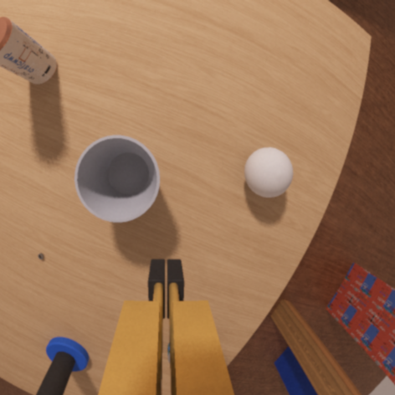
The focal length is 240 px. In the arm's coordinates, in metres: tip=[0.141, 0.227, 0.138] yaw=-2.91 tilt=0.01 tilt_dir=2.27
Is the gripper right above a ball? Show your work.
Ball: pixel (268, 172)
Where the gripper would land: (164, 209)
Gap right in the picture ≈ 0.123 m
Gap up in the picture ≈ 0.057 m
Picture right, in the arm's axes = (cos(yaw), sin(yaw)) = (cos(-2.91), sin(-2.91)) = (-0.973, -0.230)
Picture up, in the arm's axes = (-sin(yaw), cos(yaw)) = (0.230, -0.973)
Move = gap right × picture right + gap up × picture up = 0.123 × (-0.973, -0.230) + 0.057 × (0.230, -0.973) = (-0.107, -0.084) m
New position = tip + move = (0.141, 0.227) + (-0.107, -0.084) = (0.034, 0.143) m
Length of the move = √((-0.107)² + (-0.084)²) = 0.136 m
Lined up (within 0.02 m)? 0.136 ≥ 0.02, so no
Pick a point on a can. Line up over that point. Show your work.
Can: pixel (15, 51)
Where the gripper would land: (164, 209)
Gap right in the picture ≈ -0.170 m
Gap up in the picture ≈ 0.203 m
Picture right, in the arm's axes = (cos(yaw), sin(yaw)) = (cos(-2.91), sin(-2.91)) = (-0.973, -0.230)
Picture up, in the arm's axes = (-sin(yaw), cos(yaw)) = (0.230, -0.973)
Move = gap right × picture right + gap up × picture up = -0.170 × (-0.973, -0.230) + 0.203 × (0.230, -0.973) = (0.212, -0.158) m
New position = tip + move = (0.141, 0.227) + (0.212, -0.158) = (0.353, 0.069) m
Length of the move = √(0.212² + (-0.158)²) = 0.264 m
Lined up before moving (within 0.02 m)? 0.264 ≥ 0.02, so no
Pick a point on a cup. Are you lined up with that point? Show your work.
Cup: pixel (117, 178)
Where the gripper would land: (164, 209)
Gap right in the picture ≈ -0.067 m
Gap up in the picture ≈ 0.043 m
Picture right, in the arm's axes = (cos(yaw), sin(yaw)) = (cos(-2.91), sin(-2.91)) = (-0.973, -0.230)
Picture up, in the arm's axes = (-sin(yaw), cos(yaw)) = (0.230, -0.973)
Move = gap right × picture right + gap up × picture up = -0.067 × (-0.973, -0.230) + 0.043 × (0.230, -0.973) = (0.075, -0.026) m
New position = tip + move = (0.141, 0.227) + (0.075, -0.026) = (0.216, 0.201) m
Length of the move = √(0.075² + (-0.026)²) = 0.079 m
Lined up (within 0.02 m)? 0.079 ≥ 0.02, so no
